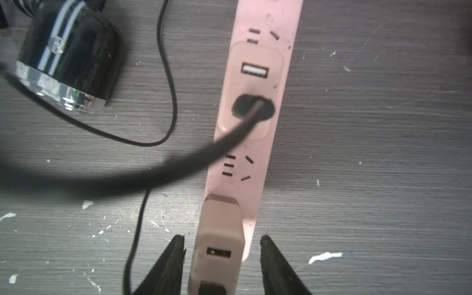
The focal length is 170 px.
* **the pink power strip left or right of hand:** right
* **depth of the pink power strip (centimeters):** 11.4
